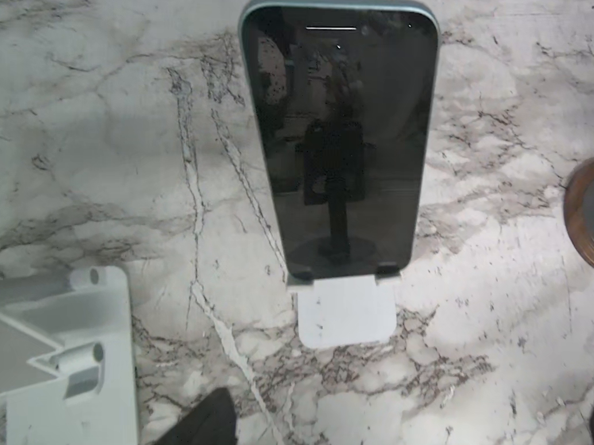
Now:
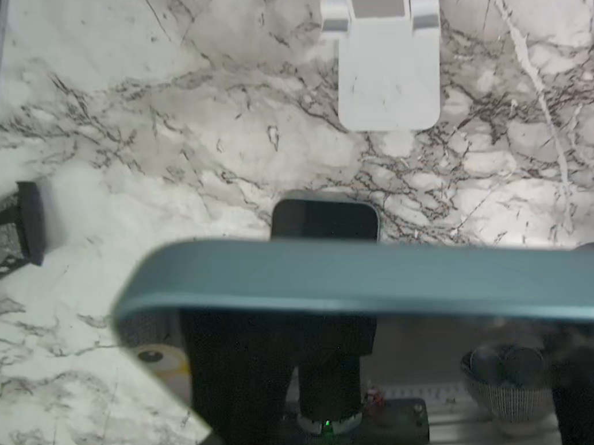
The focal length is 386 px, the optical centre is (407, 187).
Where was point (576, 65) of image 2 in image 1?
[284, 345]
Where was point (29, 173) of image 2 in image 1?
out of view
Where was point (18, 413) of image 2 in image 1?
out of view
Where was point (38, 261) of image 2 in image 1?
out of view
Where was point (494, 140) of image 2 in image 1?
out of view
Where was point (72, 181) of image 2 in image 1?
out of view
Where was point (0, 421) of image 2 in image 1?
out of view
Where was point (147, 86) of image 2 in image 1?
out of view
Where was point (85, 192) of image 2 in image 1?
out of view
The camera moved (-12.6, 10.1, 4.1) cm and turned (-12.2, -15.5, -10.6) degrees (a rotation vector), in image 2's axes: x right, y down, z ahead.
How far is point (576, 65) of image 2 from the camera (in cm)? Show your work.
In image 1: (284, 345)
Lens distortion: small, but non-square pixels can throw off triangulation
Depth by eye ≈ 24.2 cm
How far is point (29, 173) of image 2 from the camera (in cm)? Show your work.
In image 1: out of view, so can't triangulate
Depth by eye ≈ 26.4 cm
